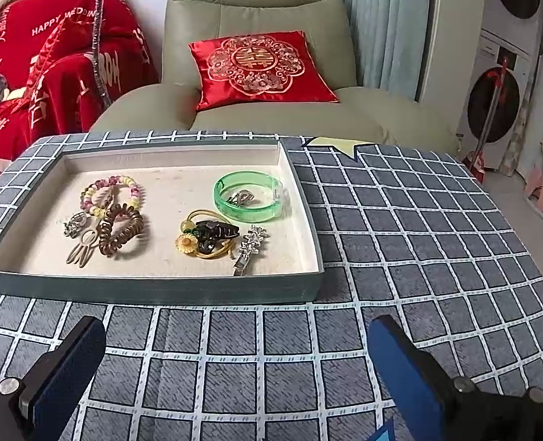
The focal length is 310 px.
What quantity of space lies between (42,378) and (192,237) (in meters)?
0.208

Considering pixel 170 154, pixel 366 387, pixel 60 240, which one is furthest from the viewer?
pixel 170 154

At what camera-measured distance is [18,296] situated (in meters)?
0.203

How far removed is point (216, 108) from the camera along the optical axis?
836 millimetres

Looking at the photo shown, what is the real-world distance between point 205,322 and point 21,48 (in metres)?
1.706

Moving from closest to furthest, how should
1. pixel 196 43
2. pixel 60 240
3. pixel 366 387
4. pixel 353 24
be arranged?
pixel 366 387, pixel 60 240, pixel 196 43, pixel 353 24

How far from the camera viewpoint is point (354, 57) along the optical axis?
118.5 cm

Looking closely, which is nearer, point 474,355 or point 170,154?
point 474,355

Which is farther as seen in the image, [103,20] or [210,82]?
[103,20]

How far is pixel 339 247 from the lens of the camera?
0.957 feet

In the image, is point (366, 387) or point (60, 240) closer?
point (366, 387)

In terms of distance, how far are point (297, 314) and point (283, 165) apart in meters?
0.195

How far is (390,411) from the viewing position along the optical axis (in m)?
0.171

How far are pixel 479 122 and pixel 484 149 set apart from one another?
342 mm

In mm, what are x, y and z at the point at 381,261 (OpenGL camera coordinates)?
(105, -38, -281)

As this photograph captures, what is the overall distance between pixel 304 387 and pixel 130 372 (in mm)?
119

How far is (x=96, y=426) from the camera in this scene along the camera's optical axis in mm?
142

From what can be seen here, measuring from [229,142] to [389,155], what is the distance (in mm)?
251

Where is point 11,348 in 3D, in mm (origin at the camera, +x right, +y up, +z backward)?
(-203, -102, -167)

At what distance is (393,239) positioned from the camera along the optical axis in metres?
0.306

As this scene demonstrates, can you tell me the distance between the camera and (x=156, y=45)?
1405 mm

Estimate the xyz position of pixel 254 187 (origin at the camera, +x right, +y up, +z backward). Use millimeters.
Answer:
(-20, 37, -352)

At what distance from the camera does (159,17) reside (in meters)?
1.315
